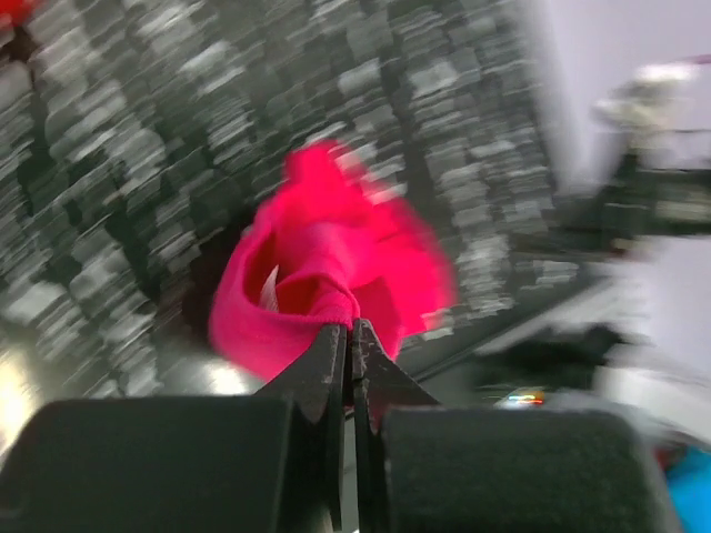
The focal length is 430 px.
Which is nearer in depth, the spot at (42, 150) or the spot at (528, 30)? spot at (42, 150)
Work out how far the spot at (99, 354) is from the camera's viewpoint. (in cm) 39.3
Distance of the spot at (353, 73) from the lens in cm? 57.0
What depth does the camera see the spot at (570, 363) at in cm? 53.6
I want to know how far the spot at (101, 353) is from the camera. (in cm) 39.3
